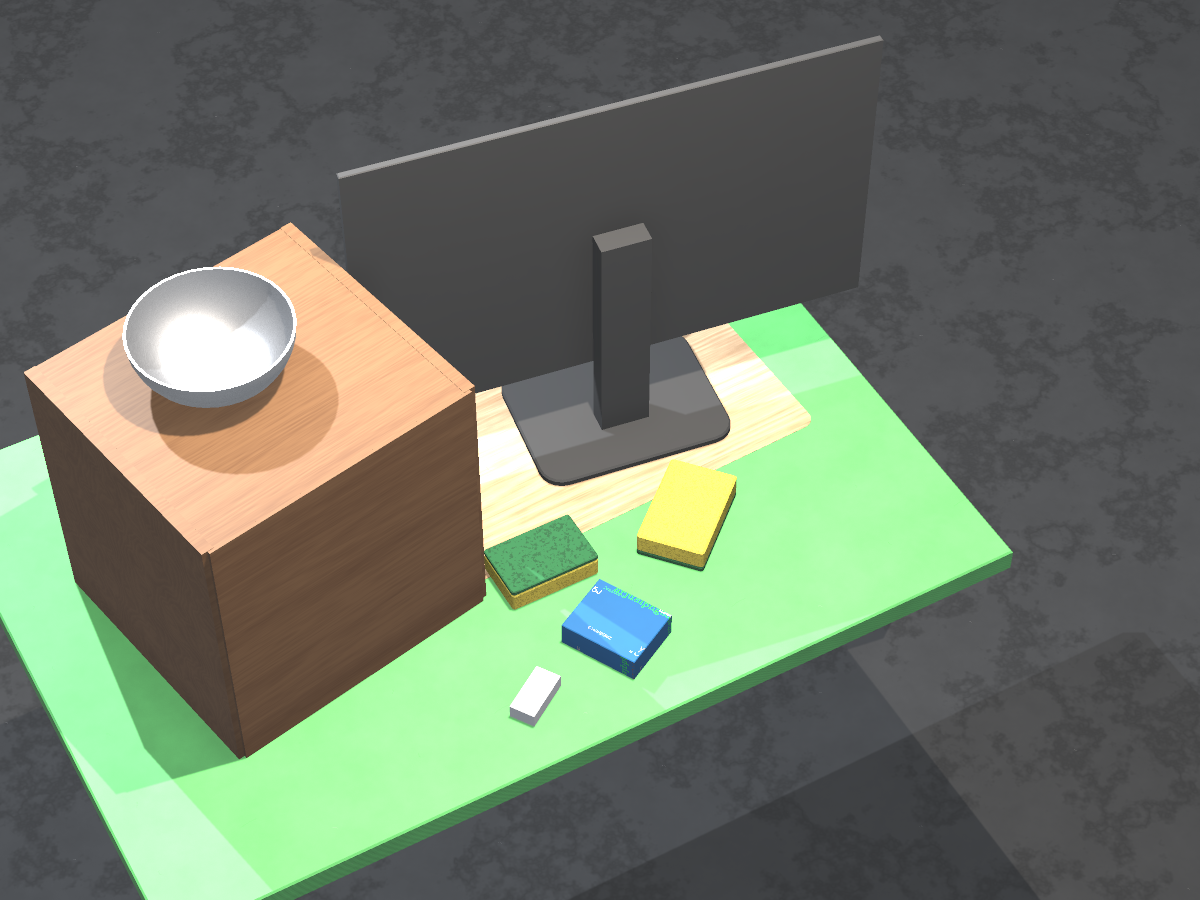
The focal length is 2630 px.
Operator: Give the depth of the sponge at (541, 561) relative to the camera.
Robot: The camera depth at the sponge at (541, 561) is 2.71 meters.
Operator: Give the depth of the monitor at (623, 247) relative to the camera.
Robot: The camera depth at the monitor at (623, 247) is 2.66 meters.
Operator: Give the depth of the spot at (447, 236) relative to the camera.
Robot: The camera depth at the spot at (447, 236) is 2.59 meters.
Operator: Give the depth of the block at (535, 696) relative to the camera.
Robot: The camera depth at the block at (535, 696) is 2.61 meters.
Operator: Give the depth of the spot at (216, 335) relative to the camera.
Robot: The camera depth at the spot at (216, 335) is 2.51 meters.
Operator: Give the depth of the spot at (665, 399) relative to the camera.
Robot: The camera depth at the spot at (665, 399) is 2.88 meters.
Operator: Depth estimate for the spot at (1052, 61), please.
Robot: From the lens, the spot at (1052, 61) is about 4.64 meters away.
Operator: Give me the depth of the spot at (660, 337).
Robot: The spot at (660, 337) sits 2.82 meters from the camera.
